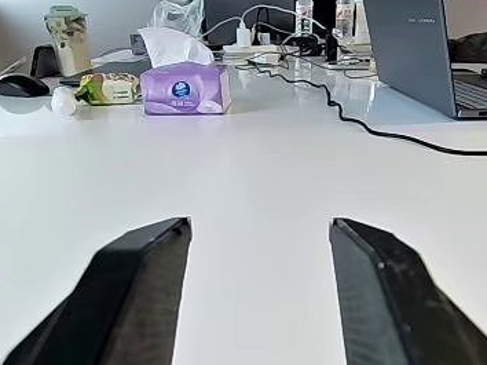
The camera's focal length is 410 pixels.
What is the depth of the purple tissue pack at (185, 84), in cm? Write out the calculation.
Actual size ≈ 7.0 cm
Opposite edges: (185, 62), (185, 113)
Size in pixels = 113 - 62 = 51 px
Depth = focal length × actual size / size in pixels = 410 × 7.0 / 51 = 56.3 cm
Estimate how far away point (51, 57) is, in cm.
91.3
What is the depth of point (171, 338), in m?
0.083
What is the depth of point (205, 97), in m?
0.601
